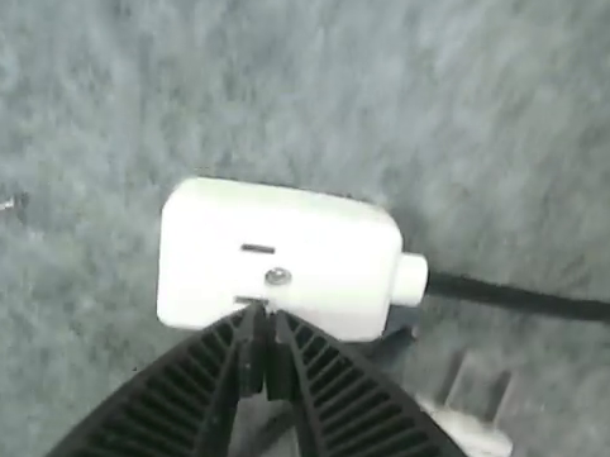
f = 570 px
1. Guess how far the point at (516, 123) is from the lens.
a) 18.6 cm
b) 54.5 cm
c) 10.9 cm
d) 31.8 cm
c)
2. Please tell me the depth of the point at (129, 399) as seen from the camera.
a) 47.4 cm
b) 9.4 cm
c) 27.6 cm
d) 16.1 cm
b)
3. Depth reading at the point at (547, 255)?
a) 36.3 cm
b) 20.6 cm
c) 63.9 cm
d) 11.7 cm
d)
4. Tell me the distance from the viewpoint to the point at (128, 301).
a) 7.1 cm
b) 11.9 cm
b)
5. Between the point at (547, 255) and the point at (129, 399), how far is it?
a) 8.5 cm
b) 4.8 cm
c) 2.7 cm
a)
